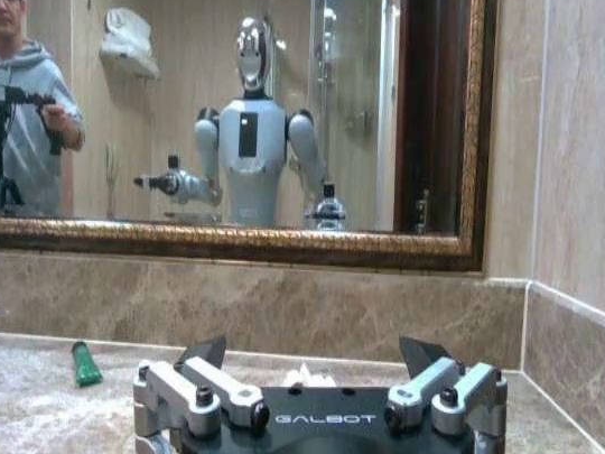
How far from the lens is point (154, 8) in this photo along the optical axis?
2761 mm

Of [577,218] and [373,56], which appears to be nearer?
[577,218]

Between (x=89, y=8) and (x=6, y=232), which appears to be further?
(x=89, y=8)

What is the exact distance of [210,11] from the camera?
2.77m

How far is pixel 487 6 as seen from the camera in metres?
0.62

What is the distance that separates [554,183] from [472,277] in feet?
0.56

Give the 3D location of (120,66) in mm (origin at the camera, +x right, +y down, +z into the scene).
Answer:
(-1176, -774, 2320)

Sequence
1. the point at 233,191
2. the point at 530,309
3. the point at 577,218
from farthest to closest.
the point at 233,191 > the point at 530,309 > the point at 577,218

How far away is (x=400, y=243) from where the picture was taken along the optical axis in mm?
639

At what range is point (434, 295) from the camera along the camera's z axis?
65.6 centimetres

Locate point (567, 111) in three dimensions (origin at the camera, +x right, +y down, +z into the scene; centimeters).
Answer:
(41.2, -13.5, 57.4)

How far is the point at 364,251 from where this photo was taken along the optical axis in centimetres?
64.6

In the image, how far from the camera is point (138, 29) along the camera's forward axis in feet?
7.67

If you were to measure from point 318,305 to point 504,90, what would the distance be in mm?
436

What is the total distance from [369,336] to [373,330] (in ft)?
0.04

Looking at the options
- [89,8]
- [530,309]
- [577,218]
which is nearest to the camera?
[577,218]

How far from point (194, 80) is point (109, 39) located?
678 millimetres

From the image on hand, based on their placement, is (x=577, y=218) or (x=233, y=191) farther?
(x=233, y=191)

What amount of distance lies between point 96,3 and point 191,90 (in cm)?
77.0

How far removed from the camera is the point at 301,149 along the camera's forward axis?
1445mm

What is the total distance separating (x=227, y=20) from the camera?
2.76m

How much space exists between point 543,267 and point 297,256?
0.42 m

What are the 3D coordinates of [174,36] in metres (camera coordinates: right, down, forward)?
(-0.989, -1.098, 2.781)
